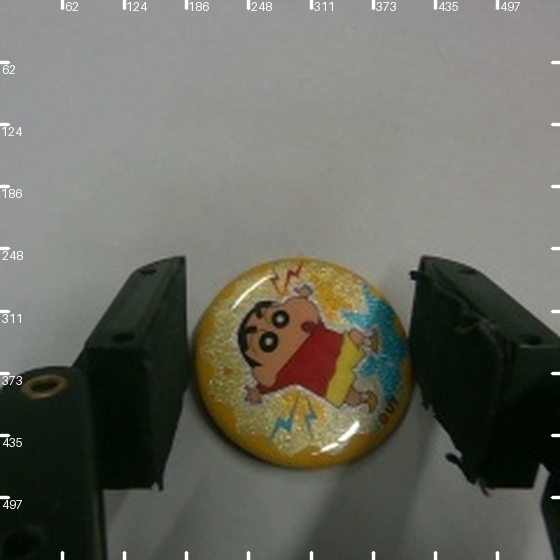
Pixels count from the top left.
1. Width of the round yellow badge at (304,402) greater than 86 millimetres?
No.
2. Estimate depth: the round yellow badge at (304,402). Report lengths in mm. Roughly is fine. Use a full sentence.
Relative to the camera, the round yellow badge at (304,402) sits at a depth of 99 millimetres.
